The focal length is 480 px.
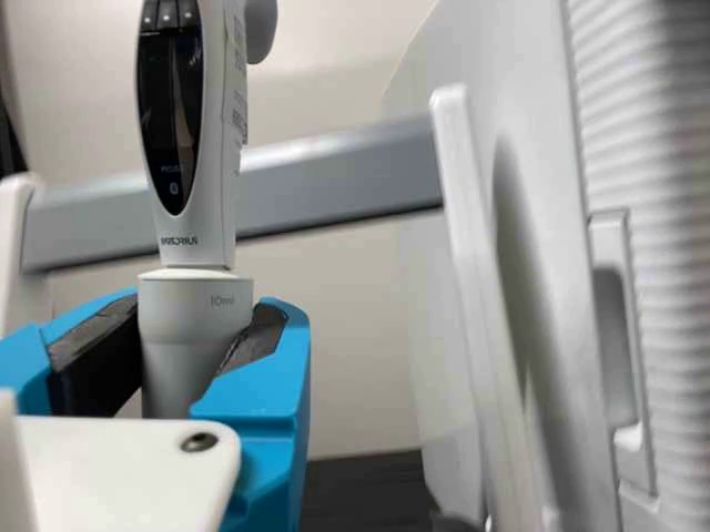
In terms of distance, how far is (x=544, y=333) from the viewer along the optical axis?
0.814ft

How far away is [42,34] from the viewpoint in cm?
103.9

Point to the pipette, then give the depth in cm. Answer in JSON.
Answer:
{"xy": [189, 144], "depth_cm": 11.2}

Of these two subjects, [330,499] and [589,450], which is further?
[330,499]

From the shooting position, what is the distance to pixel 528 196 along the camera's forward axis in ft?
0.810

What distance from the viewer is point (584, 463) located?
0.750 feet

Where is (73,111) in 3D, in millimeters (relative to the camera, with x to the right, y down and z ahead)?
(-595, -331, 1040)

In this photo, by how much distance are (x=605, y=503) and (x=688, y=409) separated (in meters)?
0.072

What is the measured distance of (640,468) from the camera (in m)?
0.192

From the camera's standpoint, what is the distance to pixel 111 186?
0.288 metres

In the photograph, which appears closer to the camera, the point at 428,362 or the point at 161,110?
the point at 161,110

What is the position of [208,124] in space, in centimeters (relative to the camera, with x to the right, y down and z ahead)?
(-3.4, -3.3, 11.2)

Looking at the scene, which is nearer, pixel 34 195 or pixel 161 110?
pixel 161 110

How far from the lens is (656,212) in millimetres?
170

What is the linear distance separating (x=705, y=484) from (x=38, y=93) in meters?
1.270

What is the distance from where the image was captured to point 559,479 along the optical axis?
0.837ft

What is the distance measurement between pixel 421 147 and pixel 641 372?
0.143 meters

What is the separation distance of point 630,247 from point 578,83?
6.9 cm
